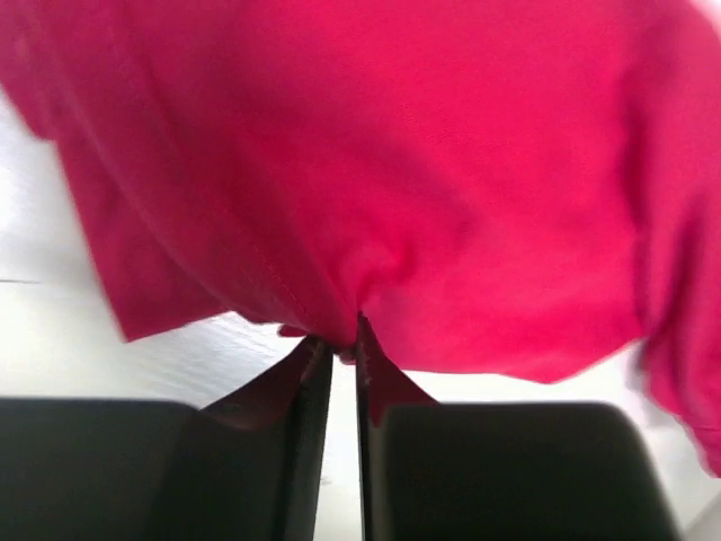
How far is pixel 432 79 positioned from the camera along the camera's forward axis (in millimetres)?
138

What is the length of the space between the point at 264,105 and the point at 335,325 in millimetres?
72

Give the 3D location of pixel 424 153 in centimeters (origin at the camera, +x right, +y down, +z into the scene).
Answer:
(2.1, -4.1, 14.8)

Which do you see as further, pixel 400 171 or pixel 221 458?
pixel 400 171

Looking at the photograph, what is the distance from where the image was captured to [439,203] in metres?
0.161

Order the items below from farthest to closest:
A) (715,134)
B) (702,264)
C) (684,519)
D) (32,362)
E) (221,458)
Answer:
1. (684,519)
2. (702,264)
3. (715,134)
4. (32,362)
5. (221,458)

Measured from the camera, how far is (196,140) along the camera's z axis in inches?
4.80

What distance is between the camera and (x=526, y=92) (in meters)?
0.154

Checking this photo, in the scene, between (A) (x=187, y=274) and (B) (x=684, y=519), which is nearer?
(A) (x=187, y=274)

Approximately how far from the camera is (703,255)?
22.6 cm

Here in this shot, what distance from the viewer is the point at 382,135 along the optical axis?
0.140 metres

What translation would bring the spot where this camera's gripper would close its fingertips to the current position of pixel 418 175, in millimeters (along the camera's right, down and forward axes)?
(26, -51, 3)

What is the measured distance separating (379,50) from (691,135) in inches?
5.43

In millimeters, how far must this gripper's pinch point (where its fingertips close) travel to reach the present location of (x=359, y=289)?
19

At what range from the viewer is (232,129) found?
0.124 metres

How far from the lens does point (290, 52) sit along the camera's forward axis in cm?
11.7

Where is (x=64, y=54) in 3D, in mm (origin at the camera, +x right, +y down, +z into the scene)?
(-68, -51, 101)

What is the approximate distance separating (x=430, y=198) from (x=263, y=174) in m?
0.060

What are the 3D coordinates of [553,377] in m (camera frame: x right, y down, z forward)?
(0.113, 0.060, 0.258)

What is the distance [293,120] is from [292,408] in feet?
0.286

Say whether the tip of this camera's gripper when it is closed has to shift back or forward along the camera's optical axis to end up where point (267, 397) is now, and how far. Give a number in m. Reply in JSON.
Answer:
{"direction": "back", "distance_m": 0.068}

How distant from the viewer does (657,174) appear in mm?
187

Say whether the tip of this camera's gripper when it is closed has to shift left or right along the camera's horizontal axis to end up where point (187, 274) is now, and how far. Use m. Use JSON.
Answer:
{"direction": "left", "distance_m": 0.047}

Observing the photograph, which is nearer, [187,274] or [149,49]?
[149,49]

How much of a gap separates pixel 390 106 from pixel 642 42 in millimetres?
98

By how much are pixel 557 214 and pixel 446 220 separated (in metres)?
0.055

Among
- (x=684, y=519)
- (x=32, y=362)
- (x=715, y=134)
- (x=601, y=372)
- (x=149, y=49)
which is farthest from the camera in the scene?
(x=684, y=519)
